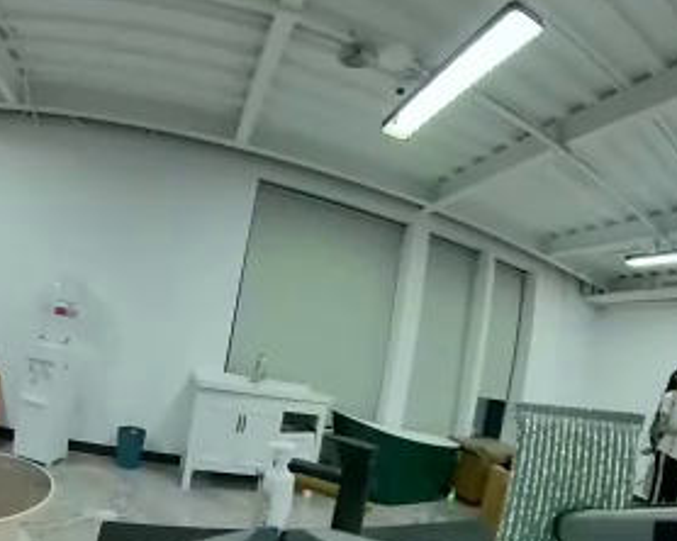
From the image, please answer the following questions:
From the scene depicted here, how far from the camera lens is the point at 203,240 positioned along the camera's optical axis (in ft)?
9.76

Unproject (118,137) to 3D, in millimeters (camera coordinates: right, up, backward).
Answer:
(-1834, 1229, -2828)

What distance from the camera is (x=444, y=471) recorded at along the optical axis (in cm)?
283.8

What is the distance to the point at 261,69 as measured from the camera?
7.287ft

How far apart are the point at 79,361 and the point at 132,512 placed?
1352 millimetres

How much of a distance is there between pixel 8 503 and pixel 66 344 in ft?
4.92

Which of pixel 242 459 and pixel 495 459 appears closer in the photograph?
pixel 242 459

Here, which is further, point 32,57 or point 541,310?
point 541,310

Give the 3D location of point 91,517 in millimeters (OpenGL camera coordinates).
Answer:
(-1312, -1290, -1383)

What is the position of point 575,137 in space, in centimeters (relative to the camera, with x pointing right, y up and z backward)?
(158.3, 93.0, -232.7)

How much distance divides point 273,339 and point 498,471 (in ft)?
7.13

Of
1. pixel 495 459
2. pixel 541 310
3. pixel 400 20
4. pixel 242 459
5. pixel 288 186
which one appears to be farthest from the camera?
pixel 541 310

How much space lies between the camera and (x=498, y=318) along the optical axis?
4287mm

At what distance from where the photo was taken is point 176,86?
102.98 inches

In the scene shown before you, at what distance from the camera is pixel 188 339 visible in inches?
108.43

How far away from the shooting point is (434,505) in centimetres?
270.0

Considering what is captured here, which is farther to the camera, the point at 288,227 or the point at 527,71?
the point at 288,227

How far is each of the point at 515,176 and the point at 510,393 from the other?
8.330ft

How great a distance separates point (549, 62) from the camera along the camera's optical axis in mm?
2000

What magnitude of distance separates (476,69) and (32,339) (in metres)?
3.24

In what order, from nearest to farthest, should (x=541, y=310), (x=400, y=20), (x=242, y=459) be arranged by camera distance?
(x=400, y=20) < (x=242, y=459) < (x=541, y=310)

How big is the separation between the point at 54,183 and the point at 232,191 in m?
1.52

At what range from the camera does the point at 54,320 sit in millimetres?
2105
